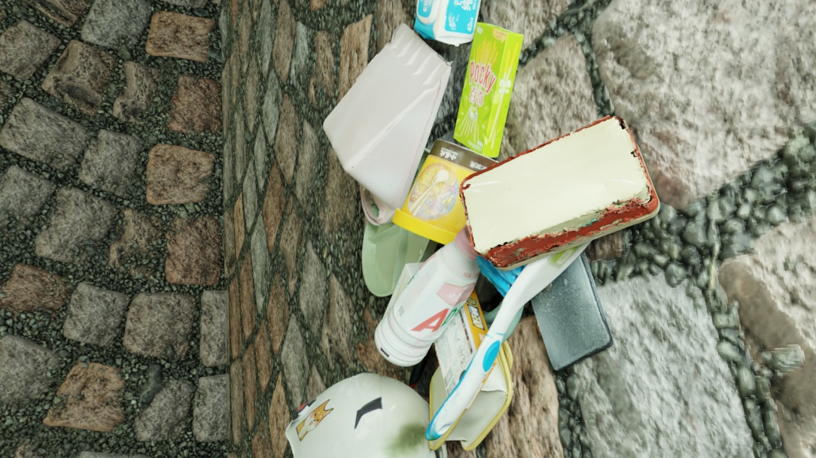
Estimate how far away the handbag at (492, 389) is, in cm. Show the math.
Endpoints: (465, 308), (465, 449)
True size ≈ 18.0 cm
Apparent size = 449 − 308 = 141 px
Focal length ≈ 690 px
Depth = focal length × true size / apparent size = 690 × 18.0 / 141 = 88.1 cm
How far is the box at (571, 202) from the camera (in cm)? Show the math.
Endpoints: (465, 228), (642, 157)
True size ≈ 17.3 cm
Apparent size = √((642 − 465)² + (228 − 157)²) = 191 px
Depth = focal length × true size / apparent size = 690 × 17.3 / 191 = 62.5 cm
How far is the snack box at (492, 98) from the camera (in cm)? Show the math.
Endpoints: (500, 27), (474, 151)
True size ≈ 16.0 cm
Apparent size = √((500 − 474)² + (151 − 27)²) = 127 px
Depth = focal length × true size / apparent size = 690 × 16.0 / 127 = 86.9 cm
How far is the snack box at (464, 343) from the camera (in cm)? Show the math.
Endpoints: (474, 292), (449, 394)
True size ≈ 12.1 cm
Apparent size = √((474 − 449)² + (394 − 292)²) = 105 px
Depth = focal length × true size / apparent size = 690 × 12.1 / 105 = 79.5 cm
